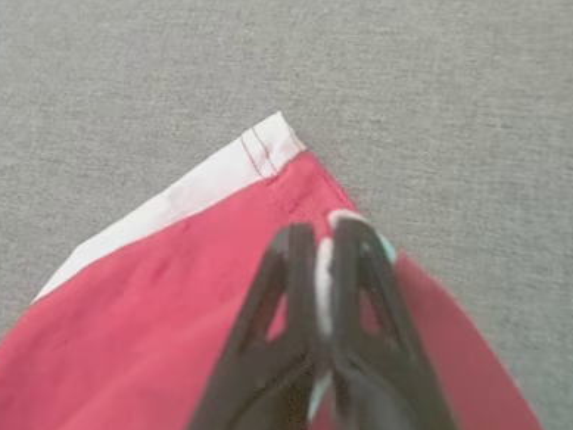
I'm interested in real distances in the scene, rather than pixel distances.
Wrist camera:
Question: Please determine how far apart the spot at (x=21, y=37) and the spot at (x=30, y=360) are.
Answer: 17.2 centimetres

Question: What is the distance between the camera and the spot at (x=554, y=224)?
Answer: 21.6 centimetres

Question: The spot at (x=554, y=224) to the spot at (x=354, y=181), how far?
Answer: 6.6 centimetres

